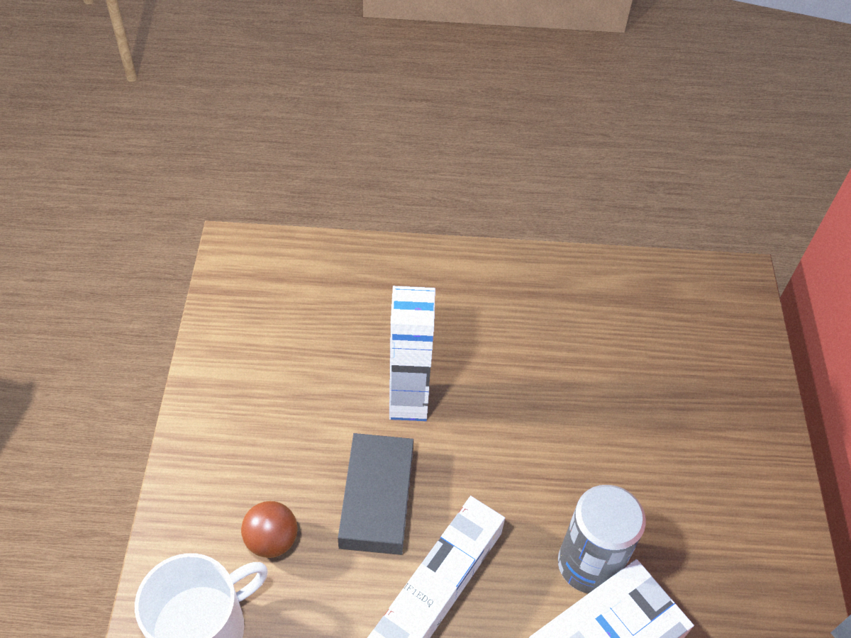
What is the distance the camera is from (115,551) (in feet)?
6.110

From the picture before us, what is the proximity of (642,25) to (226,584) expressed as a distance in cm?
239.5

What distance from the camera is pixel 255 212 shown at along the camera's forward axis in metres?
2.387

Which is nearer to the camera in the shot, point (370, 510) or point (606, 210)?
point (370, 510)

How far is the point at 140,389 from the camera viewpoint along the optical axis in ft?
6.814

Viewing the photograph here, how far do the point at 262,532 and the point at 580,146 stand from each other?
71.97 inches

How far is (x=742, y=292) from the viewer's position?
123.5 cm

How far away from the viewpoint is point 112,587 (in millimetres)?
1821

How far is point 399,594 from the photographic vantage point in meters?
0.943

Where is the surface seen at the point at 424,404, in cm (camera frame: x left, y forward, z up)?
(0.1, 107.6, -9.4)

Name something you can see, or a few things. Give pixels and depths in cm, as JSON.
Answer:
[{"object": "box", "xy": [376, 494], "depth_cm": 101.9}]

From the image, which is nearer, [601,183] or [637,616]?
[637,616]

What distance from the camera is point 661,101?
2.686 m

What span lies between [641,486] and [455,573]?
0.245 metres

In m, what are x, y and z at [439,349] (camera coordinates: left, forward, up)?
(-0.017, 1.165, -0.037)

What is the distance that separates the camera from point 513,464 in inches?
42.45

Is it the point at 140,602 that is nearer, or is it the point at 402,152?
the point at 140,602

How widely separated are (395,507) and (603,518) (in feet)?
0.726
